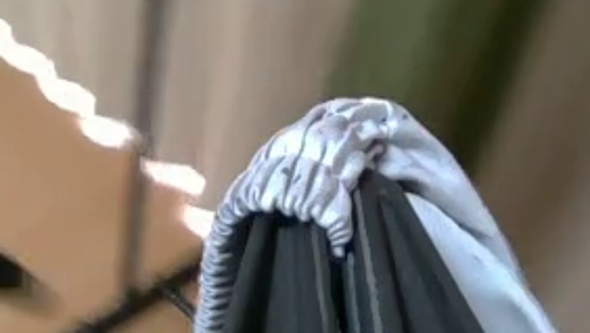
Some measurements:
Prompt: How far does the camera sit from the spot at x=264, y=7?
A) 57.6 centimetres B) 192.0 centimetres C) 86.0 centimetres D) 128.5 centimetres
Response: C

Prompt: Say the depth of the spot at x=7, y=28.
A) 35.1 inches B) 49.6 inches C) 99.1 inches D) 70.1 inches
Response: B

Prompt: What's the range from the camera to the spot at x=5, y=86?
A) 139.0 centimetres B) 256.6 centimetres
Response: A

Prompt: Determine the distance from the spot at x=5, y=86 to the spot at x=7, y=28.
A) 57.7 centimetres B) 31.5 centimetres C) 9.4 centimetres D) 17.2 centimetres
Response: D

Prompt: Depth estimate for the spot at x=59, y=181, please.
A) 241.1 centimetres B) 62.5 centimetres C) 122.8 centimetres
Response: C

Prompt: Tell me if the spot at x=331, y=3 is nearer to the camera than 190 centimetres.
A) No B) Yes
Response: B

